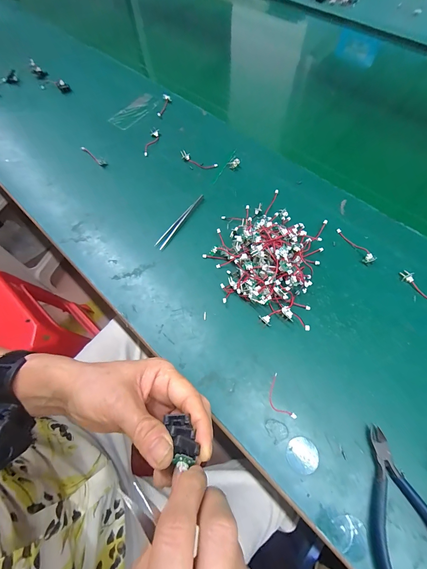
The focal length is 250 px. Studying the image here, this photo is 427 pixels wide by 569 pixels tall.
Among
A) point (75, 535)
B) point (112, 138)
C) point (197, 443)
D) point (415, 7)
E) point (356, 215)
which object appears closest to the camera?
point (197, 443)

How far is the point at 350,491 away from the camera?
220 mm

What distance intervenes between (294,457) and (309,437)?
2.2cm

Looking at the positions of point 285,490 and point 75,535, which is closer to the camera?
point 285,490

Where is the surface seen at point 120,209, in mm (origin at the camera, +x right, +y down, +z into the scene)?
(-141, -114, 381)

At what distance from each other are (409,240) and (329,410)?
9.96 inches

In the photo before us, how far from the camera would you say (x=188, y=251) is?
0.33 meters

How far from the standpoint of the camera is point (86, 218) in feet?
1.22

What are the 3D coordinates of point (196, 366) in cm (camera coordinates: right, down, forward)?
(-1.8, 8.8, 27.1)

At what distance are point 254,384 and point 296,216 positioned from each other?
0.767 ft

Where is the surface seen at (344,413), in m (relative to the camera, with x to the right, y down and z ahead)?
(0.128, 0.126, 0.243)

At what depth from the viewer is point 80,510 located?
0.28 meters

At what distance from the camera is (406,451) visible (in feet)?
0.75

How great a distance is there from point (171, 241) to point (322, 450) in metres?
0.29

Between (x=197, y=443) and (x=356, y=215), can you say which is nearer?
(x=197, y=443)

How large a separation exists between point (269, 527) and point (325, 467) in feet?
1.12

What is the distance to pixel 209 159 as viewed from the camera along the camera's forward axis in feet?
1.35

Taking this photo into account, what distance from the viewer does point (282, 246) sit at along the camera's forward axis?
29.6cm

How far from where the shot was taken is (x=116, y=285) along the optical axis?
0.32 meters

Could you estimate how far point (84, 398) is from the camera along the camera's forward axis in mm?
199

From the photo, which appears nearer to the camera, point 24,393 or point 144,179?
point 24,393

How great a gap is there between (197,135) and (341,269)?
1.076 feet

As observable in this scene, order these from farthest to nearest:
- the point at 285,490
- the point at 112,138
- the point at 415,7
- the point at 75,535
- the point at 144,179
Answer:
the point at 415,7, the point at 112,138, the point at 144,179, the point at 75,535, the point at 285,490
